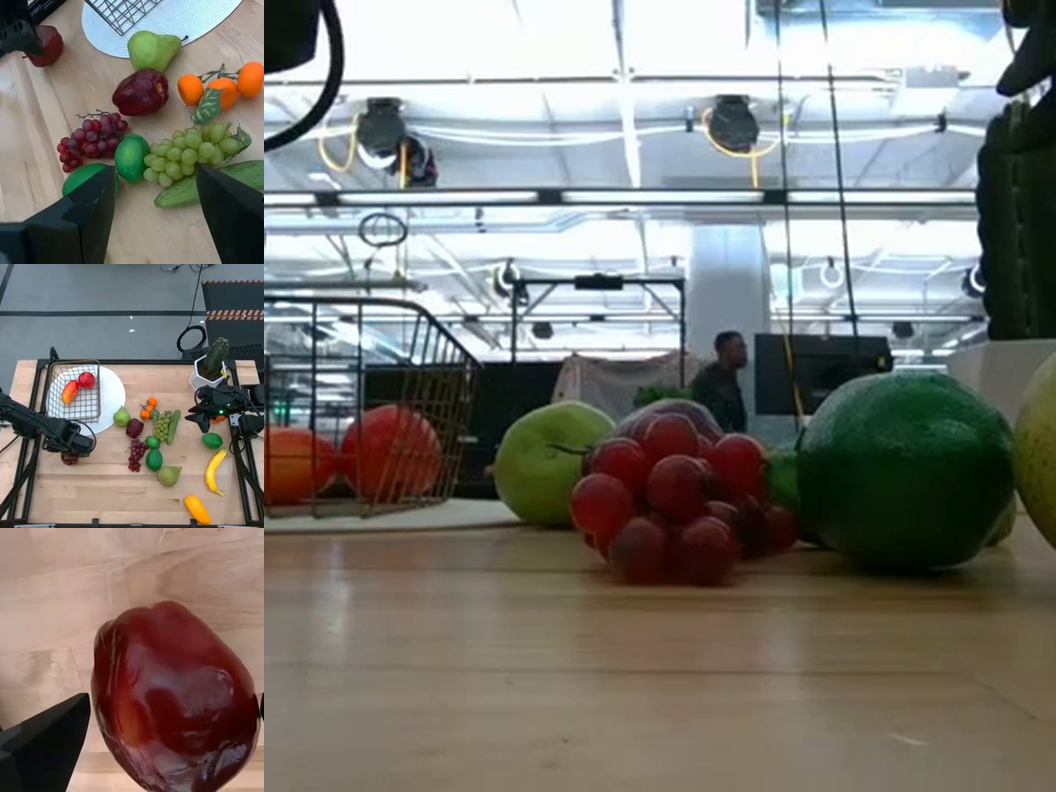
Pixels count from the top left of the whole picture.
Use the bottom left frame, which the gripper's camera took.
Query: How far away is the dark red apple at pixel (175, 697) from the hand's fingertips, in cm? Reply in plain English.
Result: I'd put it at 2.7 cm.
